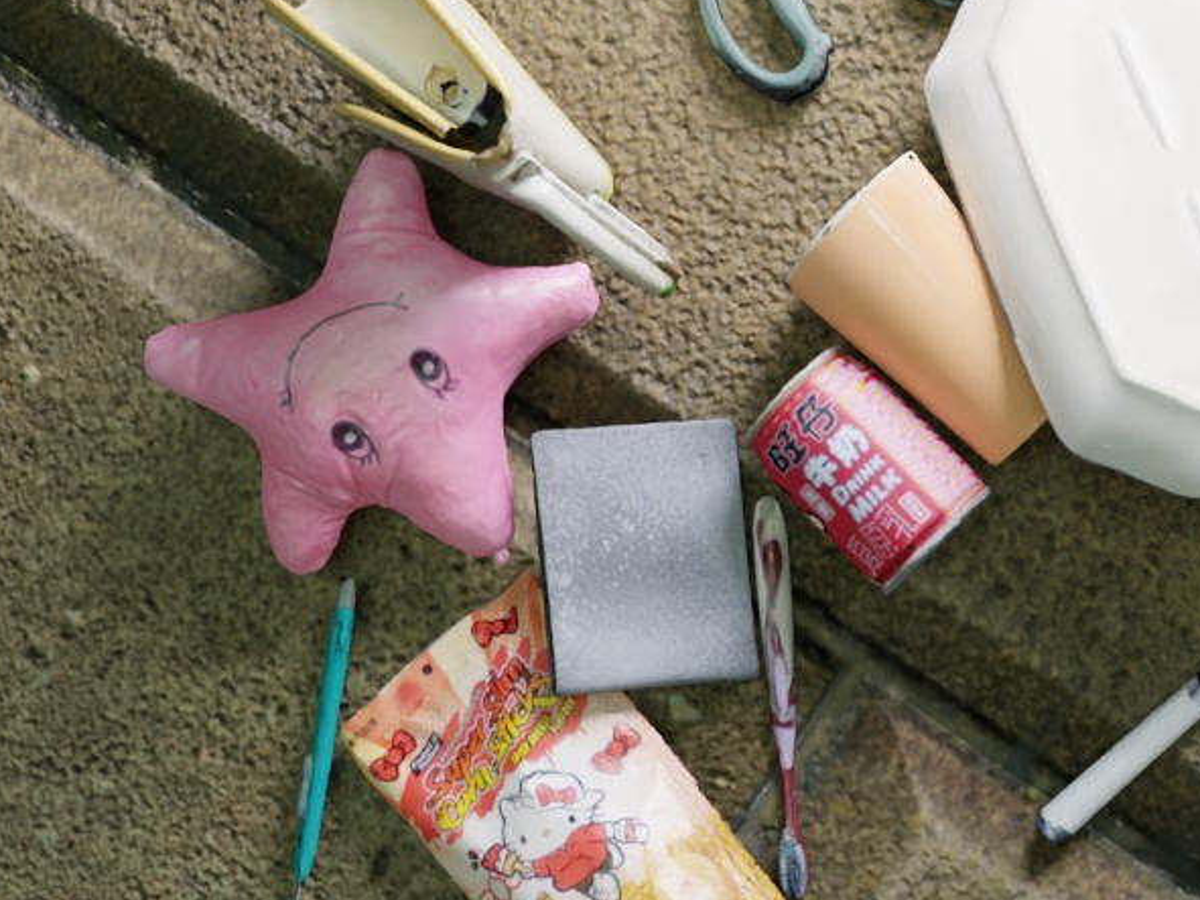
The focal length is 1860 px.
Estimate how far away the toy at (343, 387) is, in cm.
83.8
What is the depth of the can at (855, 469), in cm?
81.7
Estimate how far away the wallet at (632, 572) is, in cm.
84.2
